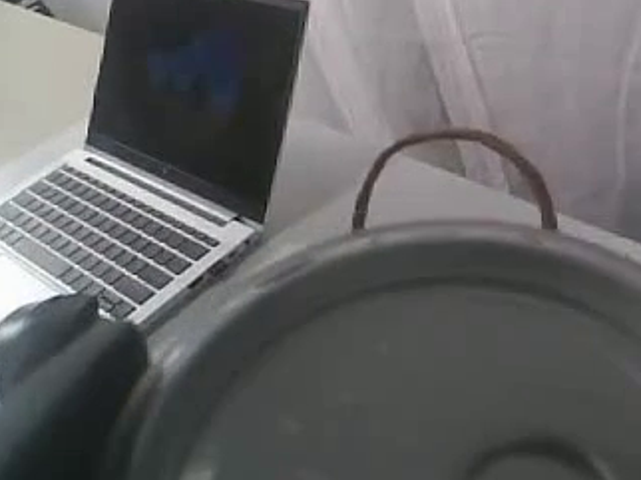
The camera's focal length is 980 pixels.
Operator: How far does the camera sit from the spot at <345, 70> in millimeters? Answer in a sentence.
Robot: It's about 1067 mm away.
Operator: Camera distance of the spot at <68, 188> in millimeters? Tell me briefly.
Robot: 992 mm from the camera.
Operator: Compare the spot at <498, 443> with the spot at <419, 74>: which one is closer to the camera? Tell me briefly.
Robot: Should be the spot at <498, 443>.
Operator: I'm wondering how far the spot at <419, 74> is from the spot at <118, 285>. Measure in millimeters. Tell me briefly.
Robot: approx 345 mm
Operator: How far is the spot at <349, 315> away from the spot at <333, 18> in millimeters? Tell me briefly.
Robot: Looks like 954 mm.
